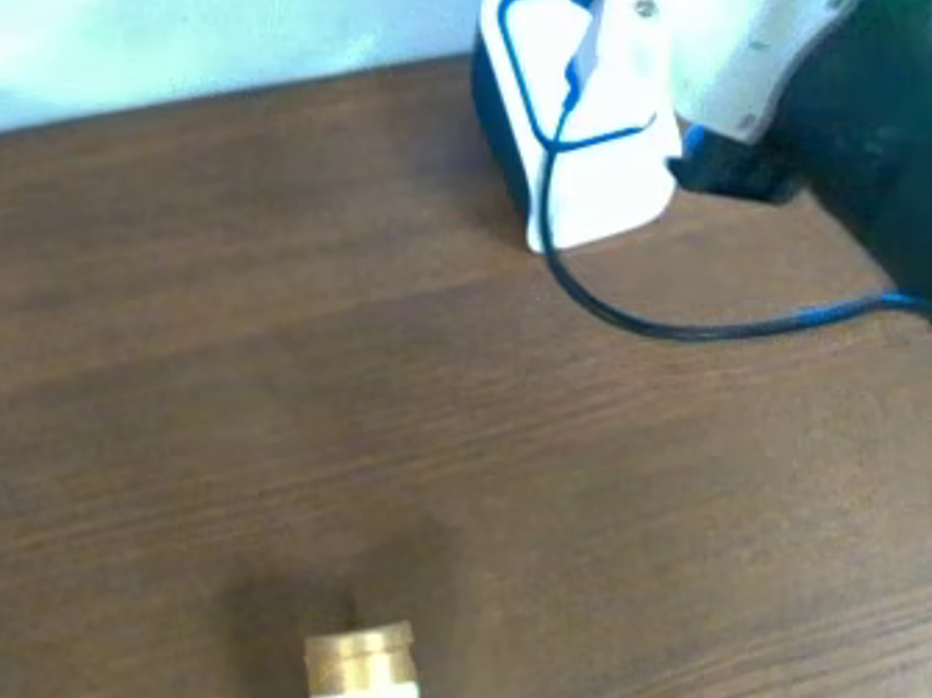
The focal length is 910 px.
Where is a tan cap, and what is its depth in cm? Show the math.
Location: (363, 663)
Opposite edges: (309, 668), (408, 652)
Span in pixels = √((408 − 309)² + (668 − 652)²) = 100 px
Real span ≈ 4.3 cm
Depth = focal length × real span ÷ span in pixels = 910 × 4.3 ÷ 100 = 39.1 cm
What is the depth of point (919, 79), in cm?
23.6
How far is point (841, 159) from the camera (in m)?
0.255
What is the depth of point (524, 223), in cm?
50.9
